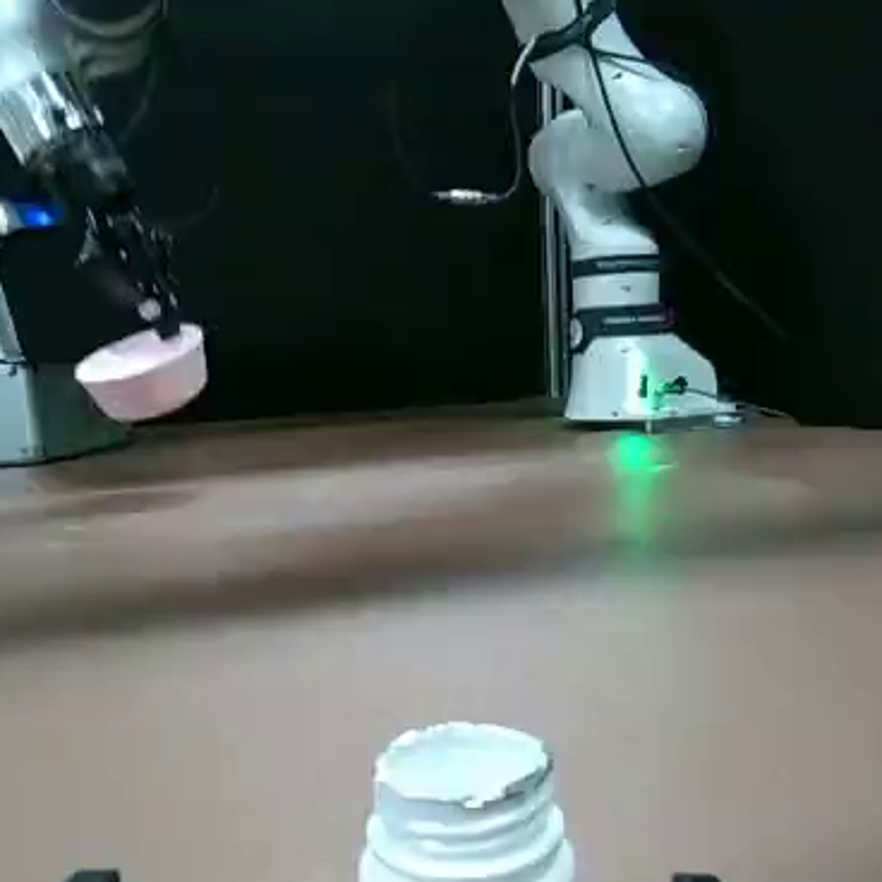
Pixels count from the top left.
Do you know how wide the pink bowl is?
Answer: ~8.9cm
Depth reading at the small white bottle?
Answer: ~13.0cm
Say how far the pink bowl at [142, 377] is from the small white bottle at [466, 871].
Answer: ~63.4cm
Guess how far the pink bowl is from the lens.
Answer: ~68.8cm
